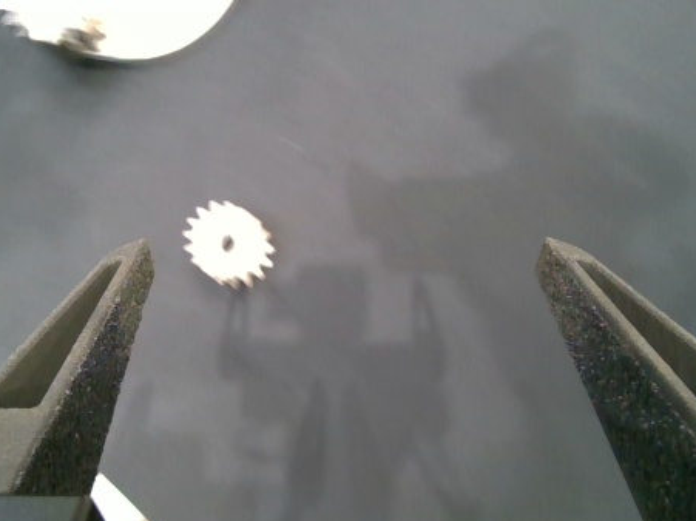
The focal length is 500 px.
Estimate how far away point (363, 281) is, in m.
0.300
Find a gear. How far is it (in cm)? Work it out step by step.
Position in the image: (227, 247)
Opposite edges: (193, 217), (262, 269)
Span in pixels = √((262 - 193)² + (269 - 217)²) = 86 px
Actual span ≈ 4.9 cm
Distance = focal length · actual span / span in pixels = 500 · 4.9 / 86 = 28.5 cm
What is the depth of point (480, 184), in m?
0.293
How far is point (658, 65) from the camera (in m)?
0.285
